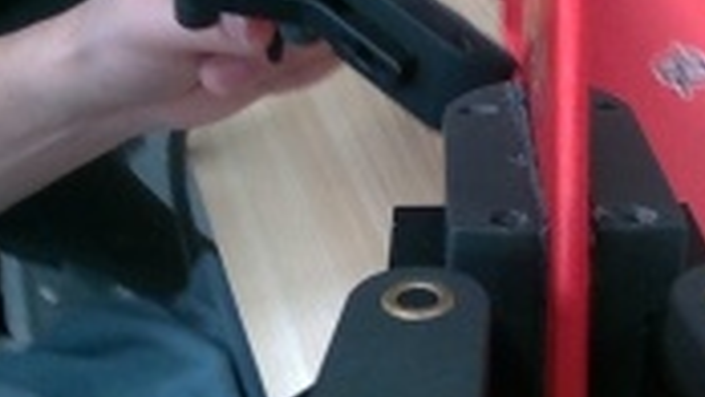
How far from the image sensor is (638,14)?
21.1 centimetres

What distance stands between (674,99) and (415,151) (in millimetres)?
182

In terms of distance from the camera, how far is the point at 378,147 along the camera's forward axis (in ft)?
1.310

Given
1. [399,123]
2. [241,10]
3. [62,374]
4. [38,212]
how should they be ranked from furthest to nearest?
[38,212], [62,374], [399,123], [241,10]

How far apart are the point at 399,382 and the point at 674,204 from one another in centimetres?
3.3

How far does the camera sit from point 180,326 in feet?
1.504

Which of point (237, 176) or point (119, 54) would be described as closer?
point (119, 54)

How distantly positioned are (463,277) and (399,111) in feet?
1.078

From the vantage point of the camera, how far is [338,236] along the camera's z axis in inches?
15.73

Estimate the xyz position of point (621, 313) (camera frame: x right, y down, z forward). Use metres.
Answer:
(0.025, 0.010, 0.079)

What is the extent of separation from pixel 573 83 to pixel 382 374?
0.030m

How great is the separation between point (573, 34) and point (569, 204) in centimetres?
1.5

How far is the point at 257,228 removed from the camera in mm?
434

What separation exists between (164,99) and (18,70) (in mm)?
56

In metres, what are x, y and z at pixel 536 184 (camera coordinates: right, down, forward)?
(0.018, -0.001, 0.085)

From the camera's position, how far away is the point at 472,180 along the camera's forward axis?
8.7 cm

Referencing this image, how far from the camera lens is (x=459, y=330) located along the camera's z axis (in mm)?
68

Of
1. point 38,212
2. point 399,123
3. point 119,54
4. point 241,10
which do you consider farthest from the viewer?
point 38,212

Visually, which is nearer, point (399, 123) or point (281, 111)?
point (399, 123)

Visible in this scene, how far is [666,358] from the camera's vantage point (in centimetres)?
7.3

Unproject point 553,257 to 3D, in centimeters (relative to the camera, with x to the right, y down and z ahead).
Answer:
(1.8, 0.5, 7.6)

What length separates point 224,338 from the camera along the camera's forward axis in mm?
447

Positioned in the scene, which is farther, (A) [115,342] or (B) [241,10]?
(A) [115,342]
